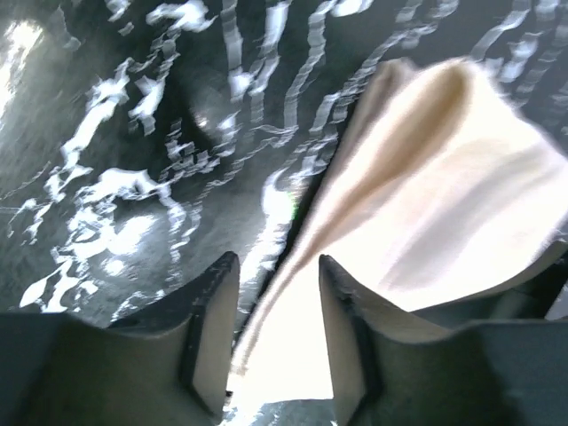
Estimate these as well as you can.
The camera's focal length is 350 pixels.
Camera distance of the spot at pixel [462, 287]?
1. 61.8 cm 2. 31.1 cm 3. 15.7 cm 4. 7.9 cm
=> 2
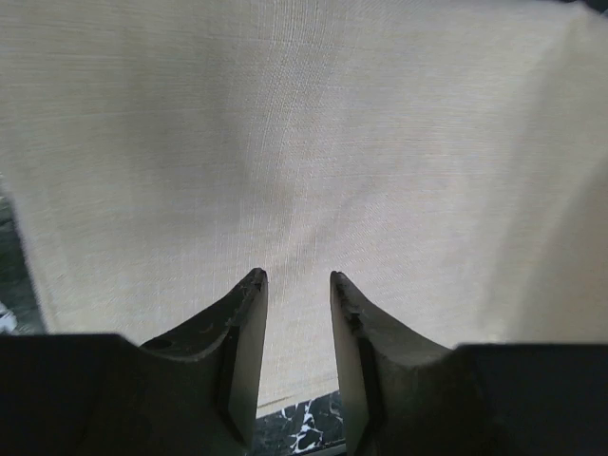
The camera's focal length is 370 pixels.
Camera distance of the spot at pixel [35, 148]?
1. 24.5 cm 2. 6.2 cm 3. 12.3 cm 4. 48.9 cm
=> 3
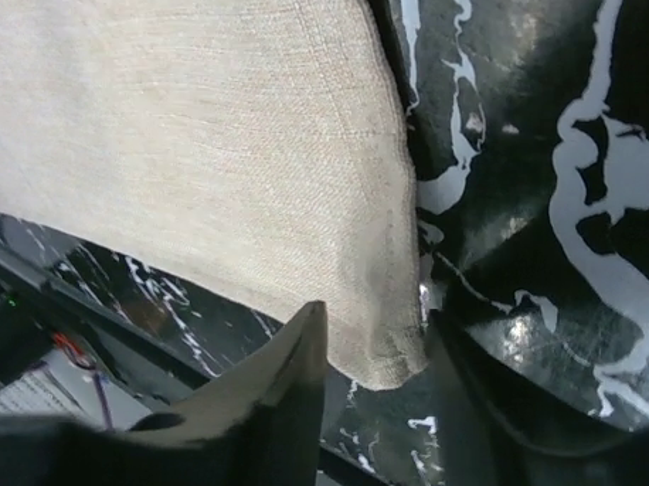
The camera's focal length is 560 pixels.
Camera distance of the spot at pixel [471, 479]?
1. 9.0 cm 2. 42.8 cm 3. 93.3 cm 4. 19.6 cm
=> 1
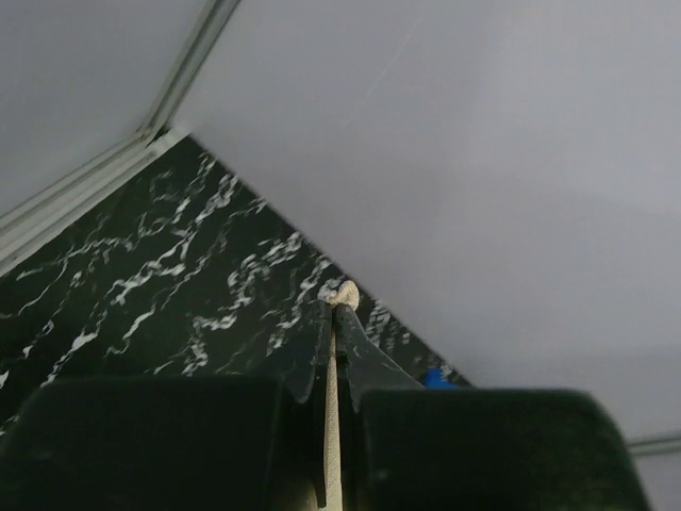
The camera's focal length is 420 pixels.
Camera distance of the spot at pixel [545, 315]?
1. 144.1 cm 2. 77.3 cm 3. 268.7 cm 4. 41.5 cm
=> 2
